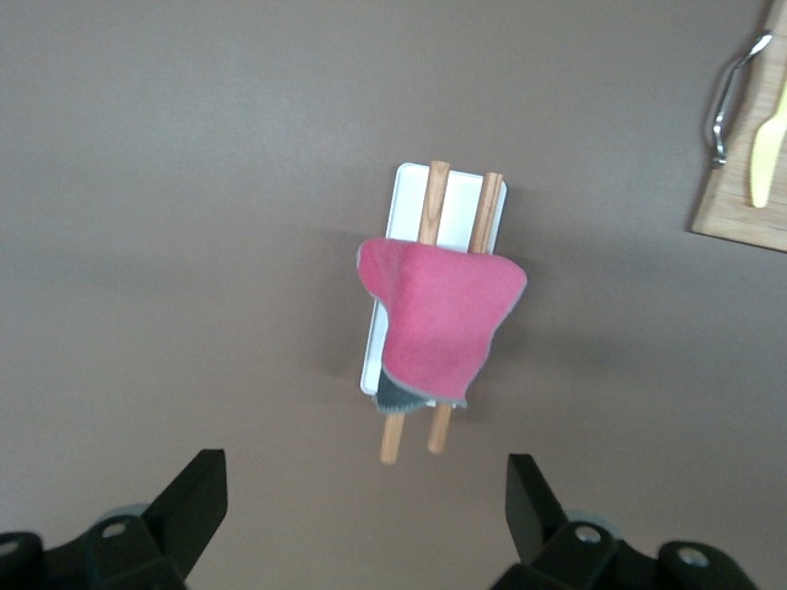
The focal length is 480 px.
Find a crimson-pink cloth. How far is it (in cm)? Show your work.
Location: (446, 300)
Opposite edges: (421, 396), (445, 249)
Apparent span = √((445 - 421)² + (396 - 249)²) = 149 px
Physical span ≈ 11.6 cm
Distance from the camera = focal length · physical span / apparent span = 480 · 11.6 / 149 = 37.4 cm
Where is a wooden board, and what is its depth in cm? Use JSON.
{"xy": [726, 215], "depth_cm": 44.7}
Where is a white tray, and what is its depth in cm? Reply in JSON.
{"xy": [462, 191], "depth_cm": 45.7}
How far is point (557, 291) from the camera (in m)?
0.484
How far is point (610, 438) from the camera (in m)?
0.519
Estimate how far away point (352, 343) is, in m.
0.504
